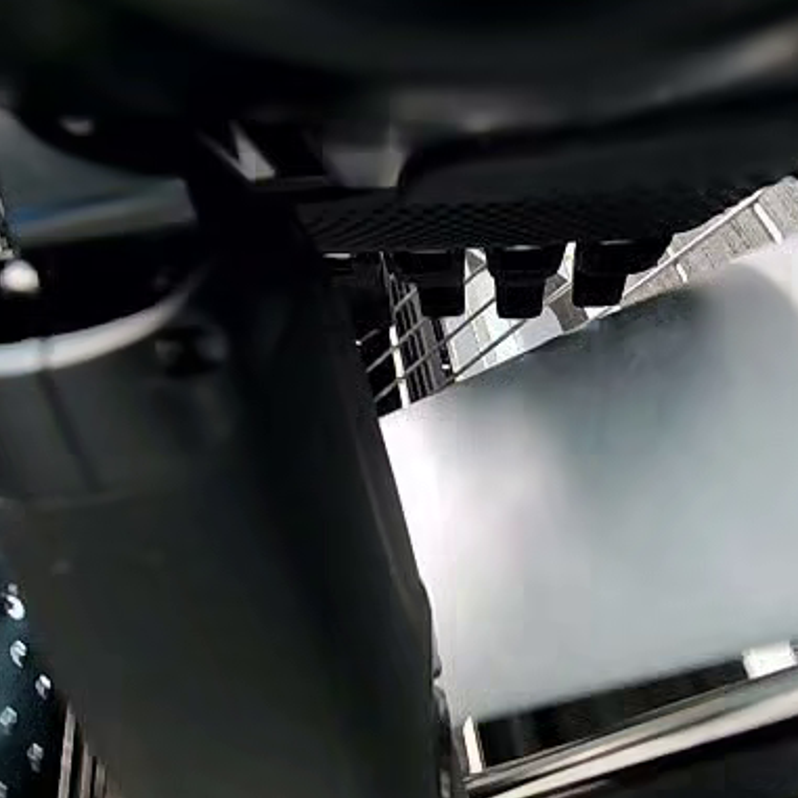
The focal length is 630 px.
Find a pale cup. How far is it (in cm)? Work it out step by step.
Pixel: (685, 484)
Edge pixels: (631, 304), (726, 658)
Apparent size = sqrt((726 - 631)**2 + (658 - 304)**2) = 367 px
Physical size ~ 6.7 cm
Depth = focal length * physical size / apparent size = 630 * 6.7 / 367 = 11.5 cm
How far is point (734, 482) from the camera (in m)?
0.112
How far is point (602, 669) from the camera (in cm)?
11.5
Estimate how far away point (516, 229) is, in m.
0.078
